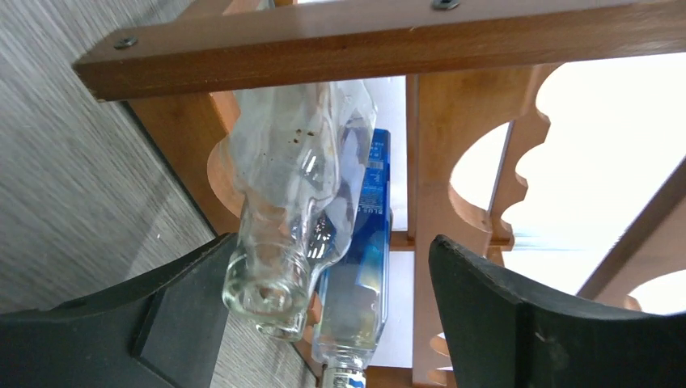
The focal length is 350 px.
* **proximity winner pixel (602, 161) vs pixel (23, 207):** Pixel (23, 207)
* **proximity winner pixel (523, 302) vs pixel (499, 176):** Pixel (523, 302)
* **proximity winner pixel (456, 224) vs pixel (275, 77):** Pixel (275, 77)
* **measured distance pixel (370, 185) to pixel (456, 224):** 221 millimeters
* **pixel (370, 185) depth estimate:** 386 millimeters
